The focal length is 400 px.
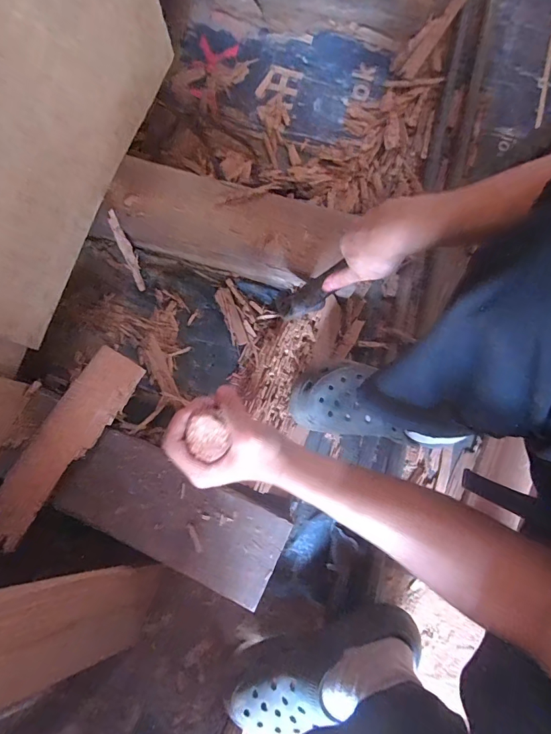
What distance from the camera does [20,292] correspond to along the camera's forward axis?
477 millimetres

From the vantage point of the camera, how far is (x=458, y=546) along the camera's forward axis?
29.9 centimetres

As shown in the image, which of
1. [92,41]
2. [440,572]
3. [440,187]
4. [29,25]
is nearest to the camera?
[440,572]

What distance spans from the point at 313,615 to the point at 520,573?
0.36 m

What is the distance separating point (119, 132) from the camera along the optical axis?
586 millimetres

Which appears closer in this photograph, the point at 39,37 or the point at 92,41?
the point at 39,37

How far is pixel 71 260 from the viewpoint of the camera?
54.8 cm

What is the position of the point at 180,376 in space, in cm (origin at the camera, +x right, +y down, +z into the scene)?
(-14.2, 1.5, 59.6)

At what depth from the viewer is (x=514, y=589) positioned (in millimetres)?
275

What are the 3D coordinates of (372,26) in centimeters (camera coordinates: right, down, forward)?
(17.4, -61.3, 71.8)

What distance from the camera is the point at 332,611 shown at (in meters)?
0.55

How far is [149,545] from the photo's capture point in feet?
1.64

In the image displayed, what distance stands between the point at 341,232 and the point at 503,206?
297 millimetres

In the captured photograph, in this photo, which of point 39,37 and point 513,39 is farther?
point 513,39

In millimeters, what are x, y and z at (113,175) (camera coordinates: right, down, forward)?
(-239, -283, 590)

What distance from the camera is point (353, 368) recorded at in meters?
0.54

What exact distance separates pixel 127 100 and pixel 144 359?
37.5cm

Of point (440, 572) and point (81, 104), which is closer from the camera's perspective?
point (440, 572)

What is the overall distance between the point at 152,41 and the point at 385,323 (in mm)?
543

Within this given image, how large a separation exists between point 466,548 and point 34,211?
0.55 meters

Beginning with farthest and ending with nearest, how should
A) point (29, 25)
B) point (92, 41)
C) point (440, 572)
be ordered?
point (92, 41) > point (29, 25) > point (440, 572)

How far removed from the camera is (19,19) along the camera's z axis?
0.39 meters

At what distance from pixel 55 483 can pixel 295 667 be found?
40.8 centimetres
